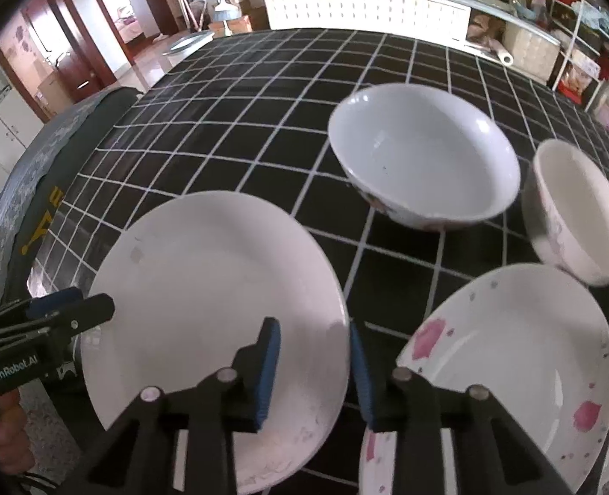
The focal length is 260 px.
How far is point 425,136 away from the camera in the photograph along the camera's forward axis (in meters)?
0.159

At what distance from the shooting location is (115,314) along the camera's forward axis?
0.145 metres

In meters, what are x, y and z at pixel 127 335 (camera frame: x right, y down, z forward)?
(-0.125, 0.059, 0.144)

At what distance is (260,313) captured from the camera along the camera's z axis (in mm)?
143

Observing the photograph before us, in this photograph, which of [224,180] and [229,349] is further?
[224,180]

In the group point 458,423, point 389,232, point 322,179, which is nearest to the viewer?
point 458,423

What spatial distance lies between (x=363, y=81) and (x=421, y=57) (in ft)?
0.425

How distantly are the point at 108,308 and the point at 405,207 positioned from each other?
189mm

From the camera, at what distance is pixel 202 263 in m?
0.158

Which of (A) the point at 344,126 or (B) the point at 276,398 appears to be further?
(A) the point at 344,126

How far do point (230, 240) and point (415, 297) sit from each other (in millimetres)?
115

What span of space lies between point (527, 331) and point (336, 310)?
11.9 cm

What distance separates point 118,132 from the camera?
29.1 cm

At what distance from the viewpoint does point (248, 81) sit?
274mm

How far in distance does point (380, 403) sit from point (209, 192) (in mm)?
144

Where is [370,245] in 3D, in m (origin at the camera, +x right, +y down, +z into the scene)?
(0.041, -0.001, 0.161)

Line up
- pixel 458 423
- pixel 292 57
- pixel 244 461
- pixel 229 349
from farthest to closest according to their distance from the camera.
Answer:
pixel 292 57, pixel 229 349, pixel 244 461, pixel 458 423

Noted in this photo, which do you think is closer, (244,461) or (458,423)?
(458,423)

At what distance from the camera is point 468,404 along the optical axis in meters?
0.058

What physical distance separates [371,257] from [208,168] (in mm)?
157

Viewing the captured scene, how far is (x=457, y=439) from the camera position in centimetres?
5.1

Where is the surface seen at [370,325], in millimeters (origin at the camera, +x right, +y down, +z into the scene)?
(37, 44, 140)

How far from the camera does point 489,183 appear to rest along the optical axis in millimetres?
128
